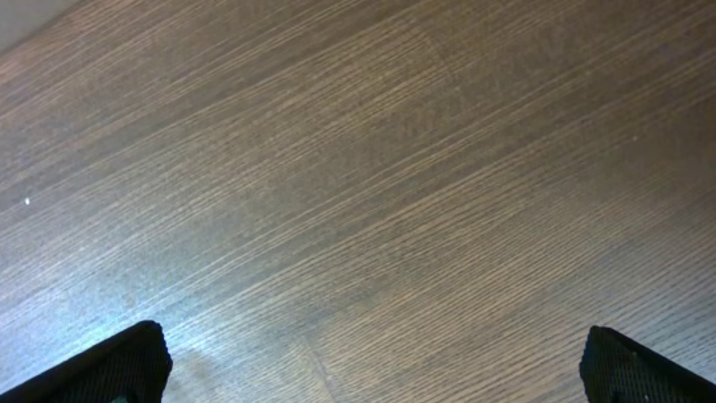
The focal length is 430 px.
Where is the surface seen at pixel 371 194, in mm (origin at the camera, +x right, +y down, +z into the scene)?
(9, -4, 282)

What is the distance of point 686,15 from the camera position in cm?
26.1

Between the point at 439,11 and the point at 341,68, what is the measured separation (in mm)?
76

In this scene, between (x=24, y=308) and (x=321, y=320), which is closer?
(x=321, y=320)

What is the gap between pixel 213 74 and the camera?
0.300m

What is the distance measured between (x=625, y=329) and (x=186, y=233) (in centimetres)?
29.0

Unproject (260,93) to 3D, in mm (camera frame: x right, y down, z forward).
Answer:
(-66, -75, 295)

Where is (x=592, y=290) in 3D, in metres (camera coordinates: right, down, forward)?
(0.146, 0.055, 0.262)

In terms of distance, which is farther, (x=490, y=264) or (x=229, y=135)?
(x=229, y=135)

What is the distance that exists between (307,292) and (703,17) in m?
0.310

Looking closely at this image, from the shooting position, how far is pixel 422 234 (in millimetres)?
277

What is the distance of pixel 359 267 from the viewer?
0.921ft

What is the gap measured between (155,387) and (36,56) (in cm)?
33.0

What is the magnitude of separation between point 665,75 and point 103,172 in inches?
15.05

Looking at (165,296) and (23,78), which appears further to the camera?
(23,78)

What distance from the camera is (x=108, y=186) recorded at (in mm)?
306

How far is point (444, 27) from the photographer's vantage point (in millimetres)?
280

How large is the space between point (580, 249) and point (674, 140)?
3.56 inches

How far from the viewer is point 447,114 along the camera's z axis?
10.93 inches

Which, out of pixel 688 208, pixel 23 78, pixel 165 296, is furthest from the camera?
pixel 23 78

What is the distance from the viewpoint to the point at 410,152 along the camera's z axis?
28.0 centimetres

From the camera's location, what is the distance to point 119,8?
0.311 meters

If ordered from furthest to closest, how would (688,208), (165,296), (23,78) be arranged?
(23,78) → (165,296) → (688,208)
